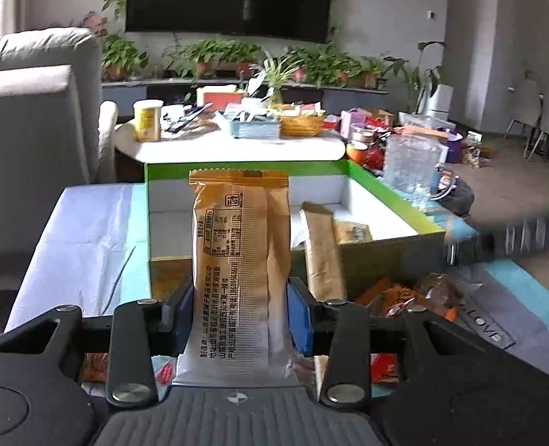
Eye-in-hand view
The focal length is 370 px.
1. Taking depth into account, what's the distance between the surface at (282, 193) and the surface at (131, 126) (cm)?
113.2 centimetres
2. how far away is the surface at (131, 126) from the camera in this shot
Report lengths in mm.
1146 millimetres
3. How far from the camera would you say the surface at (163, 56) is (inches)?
93.3 inches
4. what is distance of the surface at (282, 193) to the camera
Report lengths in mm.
173 millimetres
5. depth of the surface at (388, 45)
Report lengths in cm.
296.1 centimetres
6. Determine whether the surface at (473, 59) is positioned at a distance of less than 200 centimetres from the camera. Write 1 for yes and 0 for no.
0
